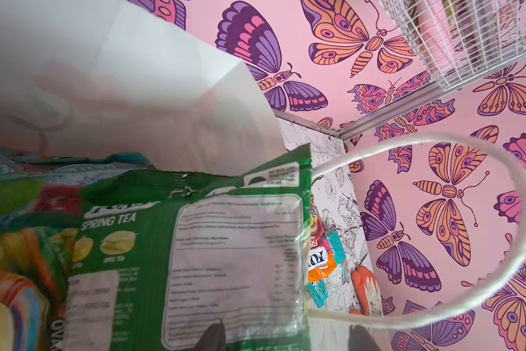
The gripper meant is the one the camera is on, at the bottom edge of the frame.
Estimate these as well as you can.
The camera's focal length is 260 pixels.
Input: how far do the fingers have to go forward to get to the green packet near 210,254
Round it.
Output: around 0.03 m
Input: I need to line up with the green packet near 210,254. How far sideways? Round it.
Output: left by 0.03 m
